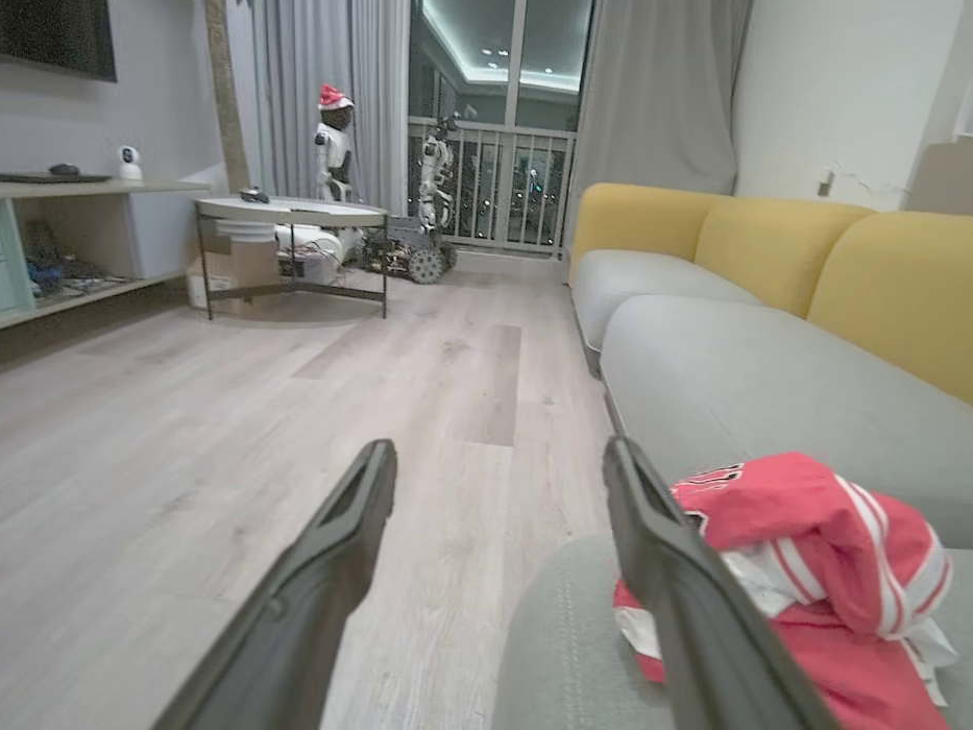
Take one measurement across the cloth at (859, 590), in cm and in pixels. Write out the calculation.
True size ≈ 19.2 cm
Edges: (762, 458), (942, 702)
Size in the image = sqrt((942 - 762)^2 + (702 - 458)^2) = 303 px
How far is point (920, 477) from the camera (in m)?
0.660
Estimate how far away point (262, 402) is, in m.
1.511
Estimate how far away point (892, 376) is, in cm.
100.0
